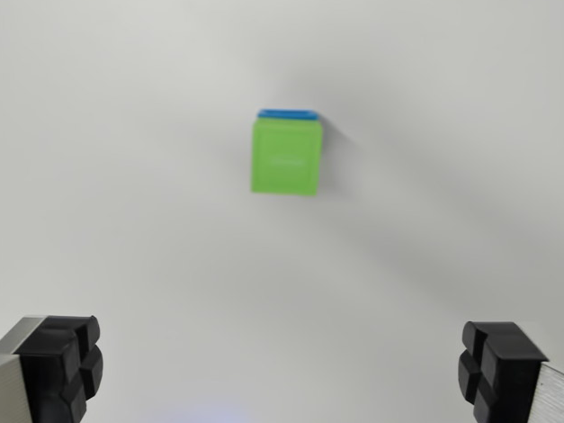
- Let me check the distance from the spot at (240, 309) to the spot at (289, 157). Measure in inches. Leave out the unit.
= 8.8
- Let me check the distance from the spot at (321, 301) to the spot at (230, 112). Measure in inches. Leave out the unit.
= 8.9
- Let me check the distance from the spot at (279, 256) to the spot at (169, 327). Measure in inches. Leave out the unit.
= 6.0
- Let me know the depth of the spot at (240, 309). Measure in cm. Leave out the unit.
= 51.2
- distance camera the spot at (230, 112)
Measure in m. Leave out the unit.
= 0.452
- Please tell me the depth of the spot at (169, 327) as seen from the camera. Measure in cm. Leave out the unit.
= 52.0
